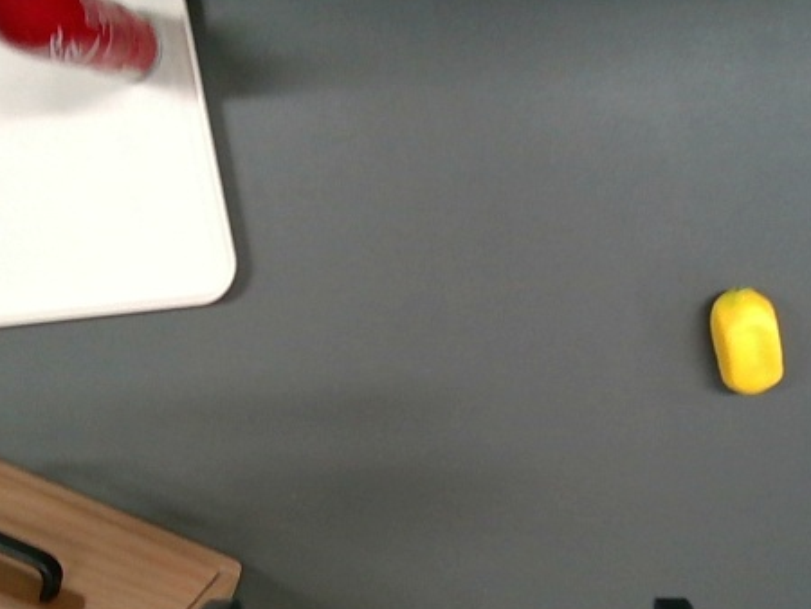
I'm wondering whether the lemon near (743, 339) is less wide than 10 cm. yes
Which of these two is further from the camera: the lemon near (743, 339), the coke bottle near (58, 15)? the lemon
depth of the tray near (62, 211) approximately 554 mm
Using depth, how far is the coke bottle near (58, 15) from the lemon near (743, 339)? approximately 490 mm
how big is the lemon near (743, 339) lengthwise approximately 81 mm
